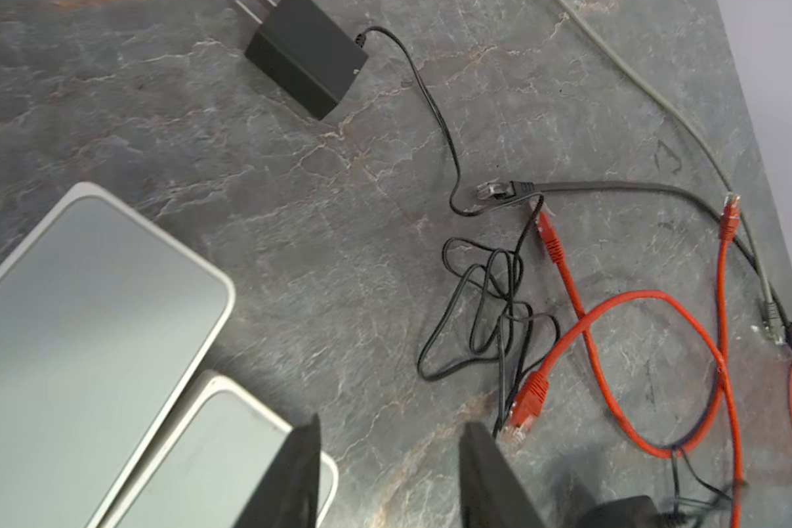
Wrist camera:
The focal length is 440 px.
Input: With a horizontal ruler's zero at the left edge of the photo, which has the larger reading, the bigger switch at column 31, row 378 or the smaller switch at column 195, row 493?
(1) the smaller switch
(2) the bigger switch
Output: 1
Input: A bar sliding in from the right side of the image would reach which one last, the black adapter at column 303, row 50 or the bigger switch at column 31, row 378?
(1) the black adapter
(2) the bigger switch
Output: 2
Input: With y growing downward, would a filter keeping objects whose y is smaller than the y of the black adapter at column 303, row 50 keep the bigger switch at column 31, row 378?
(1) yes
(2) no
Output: 2
